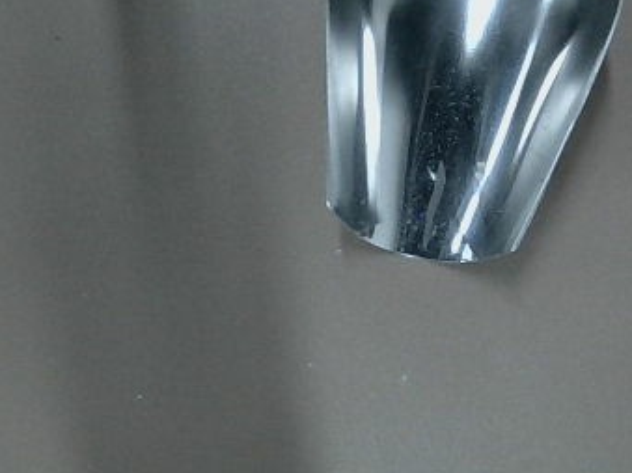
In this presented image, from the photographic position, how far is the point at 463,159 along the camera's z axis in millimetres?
298

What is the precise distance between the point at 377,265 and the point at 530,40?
9.9 cm

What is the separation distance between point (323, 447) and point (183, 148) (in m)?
0.125

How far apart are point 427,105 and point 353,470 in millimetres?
141

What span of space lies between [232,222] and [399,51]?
91 mm

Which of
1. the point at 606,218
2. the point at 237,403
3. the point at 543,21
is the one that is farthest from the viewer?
the point at 237,403

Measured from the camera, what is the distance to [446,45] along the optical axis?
11.48 inches

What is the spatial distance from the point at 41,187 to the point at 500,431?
19.6cm

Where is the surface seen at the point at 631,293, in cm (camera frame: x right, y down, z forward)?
(11.8, 2.1, 31.2)

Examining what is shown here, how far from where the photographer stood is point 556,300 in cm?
31.6

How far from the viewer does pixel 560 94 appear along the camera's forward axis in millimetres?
286

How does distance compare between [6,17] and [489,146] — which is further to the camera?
[6,17]

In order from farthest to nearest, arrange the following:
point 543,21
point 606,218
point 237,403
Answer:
1. point 237,403
2. point 606,218
3. point 543,21

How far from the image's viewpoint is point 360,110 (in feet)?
0.974

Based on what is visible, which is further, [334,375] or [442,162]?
[334,375]

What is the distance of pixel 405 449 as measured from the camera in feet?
1.068

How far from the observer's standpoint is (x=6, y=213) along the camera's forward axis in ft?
1.113

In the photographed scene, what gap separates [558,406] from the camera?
1.042 ft

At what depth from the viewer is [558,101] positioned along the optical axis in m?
0.286

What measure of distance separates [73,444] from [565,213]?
8.15 inches

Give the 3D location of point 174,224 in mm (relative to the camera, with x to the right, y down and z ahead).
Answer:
(-53, -4, 332)

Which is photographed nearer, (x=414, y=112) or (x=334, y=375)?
(x=414, y=112)

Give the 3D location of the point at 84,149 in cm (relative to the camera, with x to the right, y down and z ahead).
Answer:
(-8.6, -3.2, 33.4)
